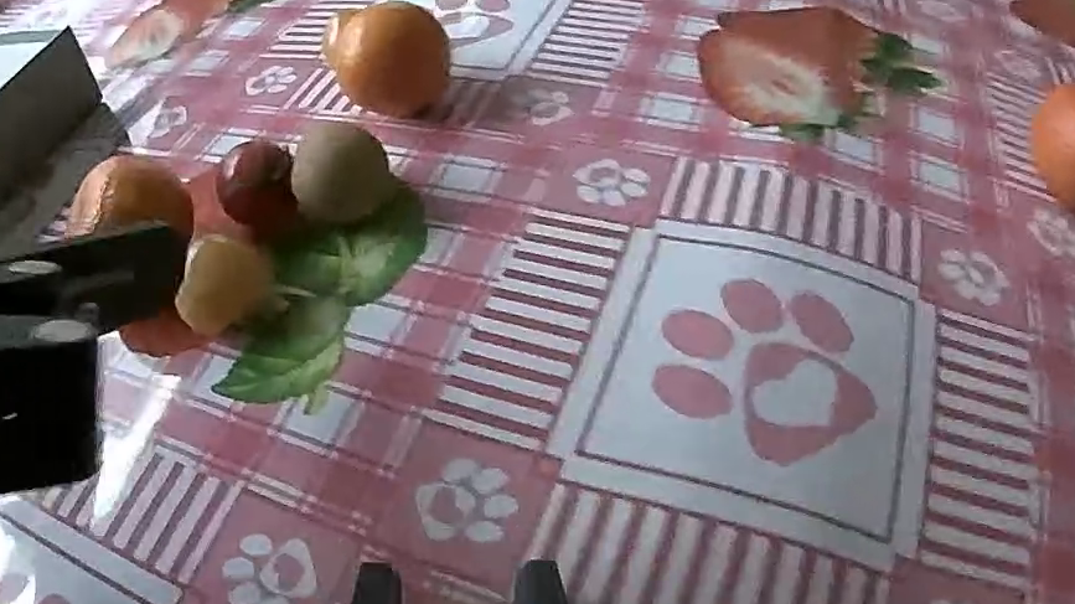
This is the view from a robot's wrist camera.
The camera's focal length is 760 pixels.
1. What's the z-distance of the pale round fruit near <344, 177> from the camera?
176 mm.
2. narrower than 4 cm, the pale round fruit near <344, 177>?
Yes.
